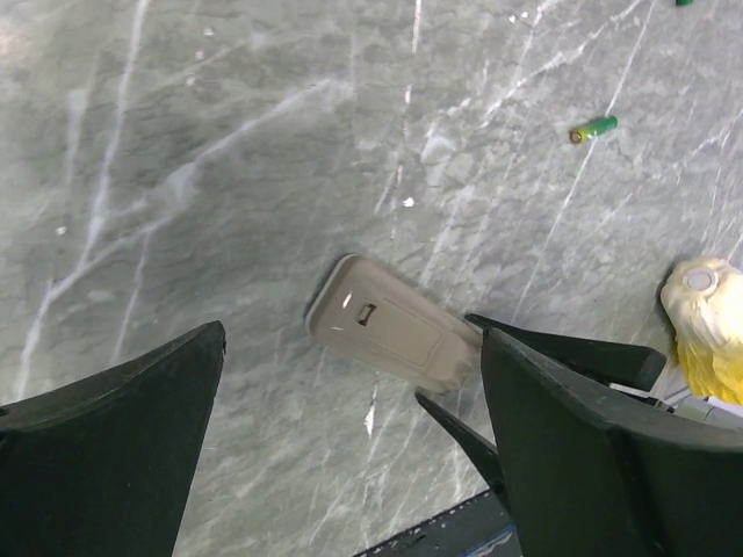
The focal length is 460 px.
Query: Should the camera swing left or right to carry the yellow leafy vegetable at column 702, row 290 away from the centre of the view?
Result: left
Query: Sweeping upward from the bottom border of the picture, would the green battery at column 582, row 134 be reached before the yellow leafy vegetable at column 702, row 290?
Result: no
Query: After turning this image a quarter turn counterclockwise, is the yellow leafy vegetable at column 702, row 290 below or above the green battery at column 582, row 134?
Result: above
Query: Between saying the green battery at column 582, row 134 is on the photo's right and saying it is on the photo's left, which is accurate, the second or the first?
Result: the first
